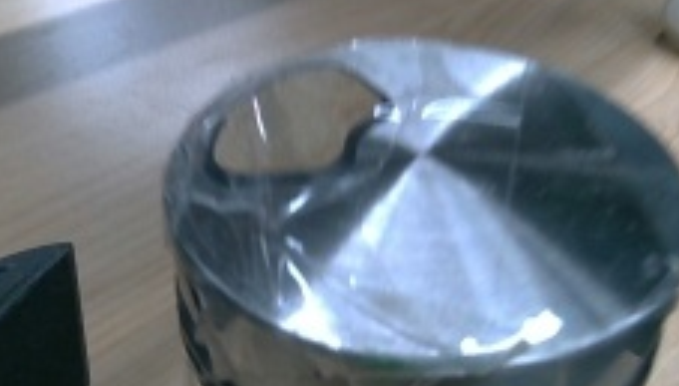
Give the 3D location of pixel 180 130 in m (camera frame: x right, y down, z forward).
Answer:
(-0.067, -0.026, 0.274)

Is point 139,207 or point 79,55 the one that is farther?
point 79,55

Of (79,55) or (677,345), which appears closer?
(677,345)

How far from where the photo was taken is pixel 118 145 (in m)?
0.264

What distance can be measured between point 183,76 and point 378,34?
4.21 inches

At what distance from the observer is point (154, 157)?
258 mm

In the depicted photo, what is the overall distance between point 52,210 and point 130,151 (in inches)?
1.69

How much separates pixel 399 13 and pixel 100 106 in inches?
7.00

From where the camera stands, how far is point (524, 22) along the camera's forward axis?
36.9cm

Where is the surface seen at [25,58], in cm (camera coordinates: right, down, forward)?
(-15.9, -6.8, 32.5)

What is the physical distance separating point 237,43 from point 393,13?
94 mm

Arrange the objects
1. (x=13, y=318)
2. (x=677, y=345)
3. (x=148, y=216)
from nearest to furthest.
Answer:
(x=13, y=318), (x=677, y=345), (x=148, y=216)

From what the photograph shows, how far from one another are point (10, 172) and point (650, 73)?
11.55 inches

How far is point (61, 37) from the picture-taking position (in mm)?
344

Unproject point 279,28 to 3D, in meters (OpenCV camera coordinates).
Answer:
(-0.033, -0.089, 0.357)

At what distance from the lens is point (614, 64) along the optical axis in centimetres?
33.0

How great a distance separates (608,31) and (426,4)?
0.102 m

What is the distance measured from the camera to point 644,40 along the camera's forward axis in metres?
0.352

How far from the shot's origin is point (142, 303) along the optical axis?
195 mm

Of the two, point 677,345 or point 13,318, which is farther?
point 677,345

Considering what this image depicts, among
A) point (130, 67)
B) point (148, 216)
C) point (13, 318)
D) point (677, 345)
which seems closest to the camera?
point (13, 318)

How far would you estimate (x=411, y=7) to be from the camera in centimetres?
38.2

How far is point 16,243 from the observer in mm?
216
